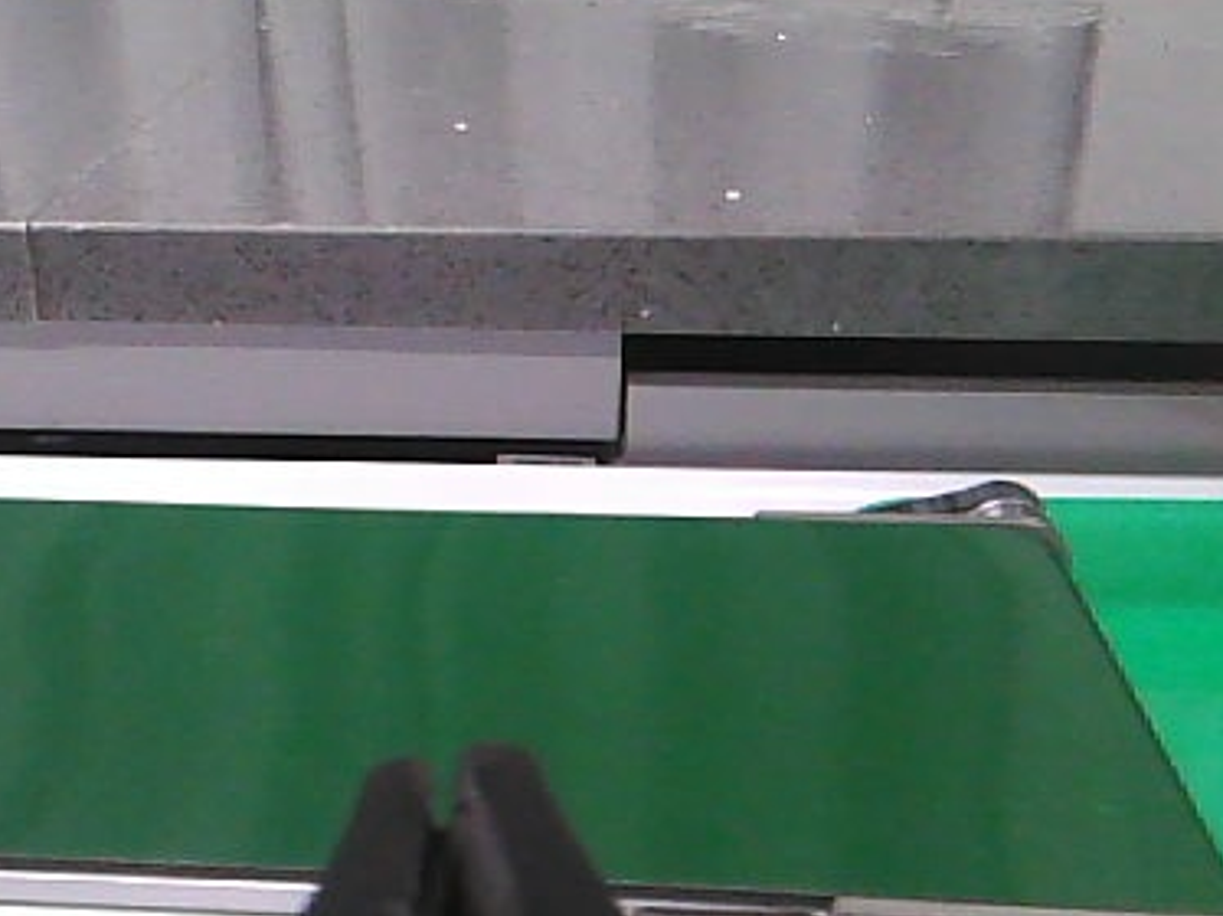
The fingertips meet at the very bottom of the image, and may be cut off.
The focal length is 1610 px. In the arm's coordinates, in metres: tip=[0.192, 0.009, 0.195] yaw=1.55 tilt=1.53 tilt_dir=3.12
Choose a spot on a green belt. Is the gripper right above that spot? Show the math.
Green belt: at (220, 672)
Going straight down, the gripper lands: below the image
Offset right in the image ~ -0.056 m
Offset up in the image ~ 0.223 m
Image right, in the arm's axes = (cos(yaw), sin(yaw)) = (cos(1.55), sin(1.55)) = (0.021, 1.000)
Image up, in the arm's axes = (-sin(yaw), cos(yaw)) = (-1.000, 0.021)
Move = offset right * image right + offset up * image up = -0.056 * (0.021, 1.000) + 0.223 * (-1.000, 0.021) = (-0.224, -0.051) m
Goal = tip + move = (0.192, 0.009) + (-0.224, -0.051) = (-0.032, -0.042) m
Length of the move = sqrt((-0.224)**2 + (-0.051)**2) = 0.230 m
Lined up (within 0.02 m)? 0.230 >= 0.02, so no
